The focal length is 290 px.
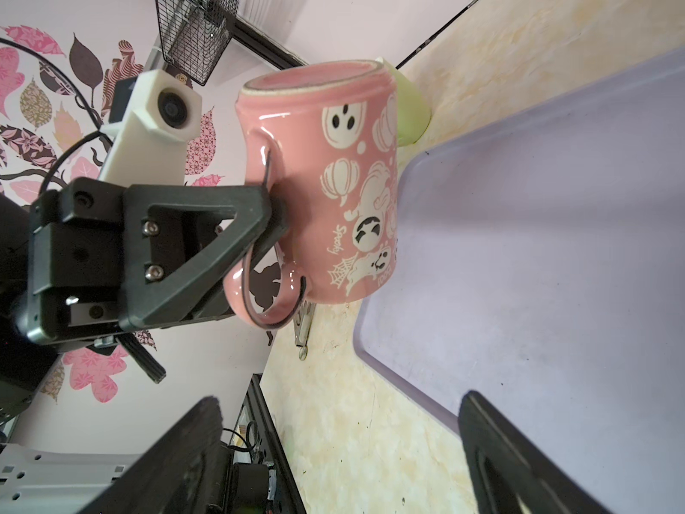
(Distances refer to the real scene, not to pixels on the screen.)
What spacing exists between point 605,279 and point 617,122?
0.110 meters

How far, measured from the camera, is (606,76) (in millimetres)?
226

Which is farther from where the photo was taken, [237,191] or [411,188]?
[411,188]

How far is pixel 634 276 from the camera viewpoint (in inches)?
6.83

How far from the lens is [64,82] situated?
577 mm

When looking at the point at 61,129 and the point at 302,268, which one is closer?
the point at 302,268

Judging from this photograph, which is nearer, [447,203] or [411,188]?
[447,203]

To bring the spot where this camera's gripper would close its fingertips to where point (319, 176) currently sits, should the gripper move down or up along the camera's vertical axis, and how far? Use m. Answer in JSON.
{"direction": "up", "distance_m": 0.082}

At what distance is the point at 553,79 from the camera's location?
0.878ft

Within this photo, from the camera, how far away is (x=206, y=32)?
0.641m

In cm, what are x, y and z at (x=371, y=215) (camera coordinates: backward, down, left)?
(-14.9, -2.0, -1.5)

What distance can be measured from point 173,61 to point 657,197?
84.1 centimetres

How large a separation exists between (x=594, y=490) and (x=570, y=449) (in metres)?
0.018

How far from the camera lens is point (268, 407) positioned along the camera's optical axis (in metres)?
0.607

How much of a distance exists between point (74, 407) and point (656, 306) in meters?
0.916

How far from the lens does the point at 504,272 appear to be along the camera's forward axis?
245mm

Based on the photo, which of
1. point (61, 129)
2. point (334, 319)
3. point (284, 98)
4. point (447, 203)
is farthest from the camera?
point (61, 129)

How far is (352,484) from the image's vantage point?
32.2 centimetres

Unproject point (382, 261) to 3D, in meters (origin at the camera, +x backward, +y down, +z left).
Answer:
(-0.170, 0.002, -0.023)

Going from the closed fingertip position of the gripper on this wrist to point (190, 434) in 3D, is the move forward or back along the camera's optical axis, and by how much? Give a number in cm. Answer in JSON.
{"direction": "back", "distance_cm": 1.8}

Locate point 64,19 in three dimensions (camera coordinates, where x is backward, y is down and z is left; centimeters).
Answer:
(-56.9, -45.4, 57.2)

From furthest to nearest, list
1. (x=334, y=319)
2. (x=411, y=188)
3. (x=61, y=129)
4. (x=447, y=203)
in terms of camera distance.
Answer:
(x=61, y=129), (x=334, y=319), (x=411, y=188), (x=447, y=203)

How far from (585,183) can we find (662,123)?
49 millimetres

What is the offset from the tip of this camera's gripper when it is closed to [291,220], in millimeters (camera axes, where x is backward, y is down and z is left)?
(-51, -65, 26)

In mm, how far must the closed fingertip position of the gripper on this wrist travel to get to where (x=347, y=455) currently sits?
302

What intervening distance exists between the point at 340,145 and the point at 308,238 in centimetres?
4.9

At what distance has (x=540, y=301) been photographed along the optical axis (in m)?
0.214
